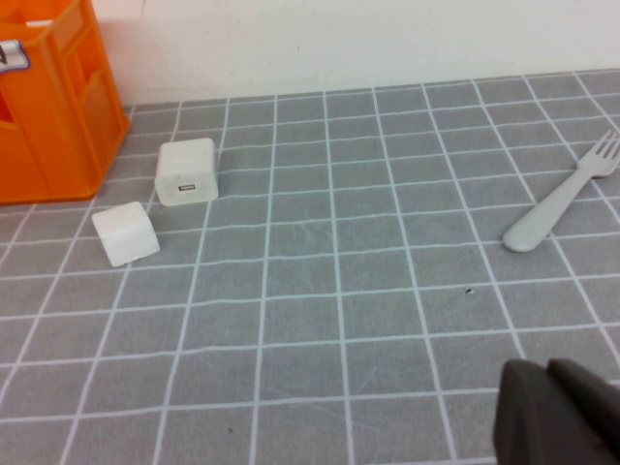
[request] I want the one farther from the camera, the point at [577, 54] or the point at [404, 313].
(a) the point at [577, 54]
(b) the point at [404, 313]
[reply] (a)
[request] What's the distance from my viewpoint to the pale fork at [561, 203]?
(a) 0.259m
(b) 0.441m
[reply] (b)
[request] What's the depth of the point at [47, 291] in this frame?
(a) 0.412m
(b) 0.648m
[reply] (a)
